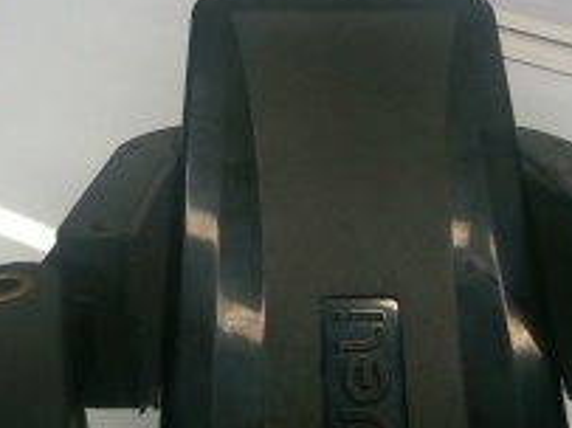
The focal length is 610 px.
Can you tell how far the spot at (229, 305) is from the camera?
7.7 centimetres.

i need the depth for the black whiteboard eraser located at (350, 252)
7.9 centimetres.

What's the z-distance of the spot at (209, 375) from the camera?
7.4 centimetres.

